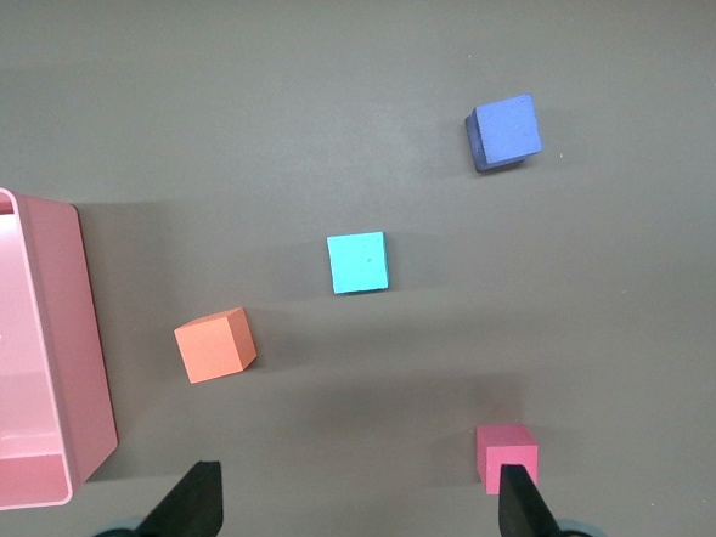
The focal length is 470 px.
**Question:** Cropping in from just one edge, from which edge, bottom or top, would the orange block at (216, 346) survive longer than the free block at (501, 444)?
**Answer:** Bottom.

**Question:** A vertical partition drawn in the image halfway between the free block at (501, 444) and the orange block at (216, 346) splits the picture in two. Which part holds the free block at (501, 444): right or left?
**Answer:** Right.

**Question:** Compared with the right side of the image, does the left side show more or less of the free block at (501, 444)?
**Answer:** Less.

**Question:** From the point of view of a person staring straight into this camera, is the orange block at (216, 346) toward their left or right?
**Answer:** Right.

